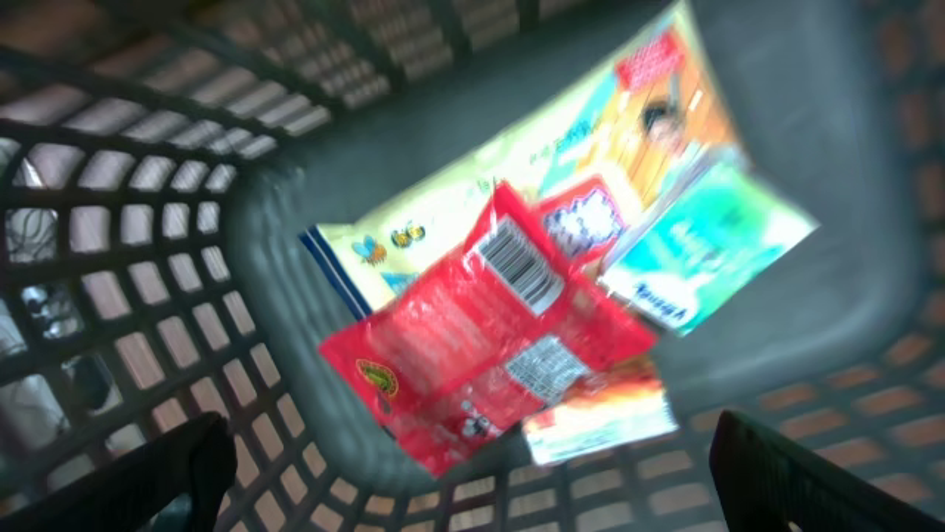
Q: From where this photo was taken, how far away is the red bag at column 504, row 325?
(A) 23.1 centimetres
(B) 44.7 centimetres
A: A
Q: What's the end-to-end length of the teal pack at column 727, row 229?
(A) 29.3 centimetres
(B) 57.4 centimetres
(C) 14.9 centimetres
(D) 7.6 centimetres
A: D
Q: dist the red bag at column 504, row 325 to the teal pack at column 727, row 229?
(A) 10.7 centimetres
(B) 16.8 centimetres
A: A
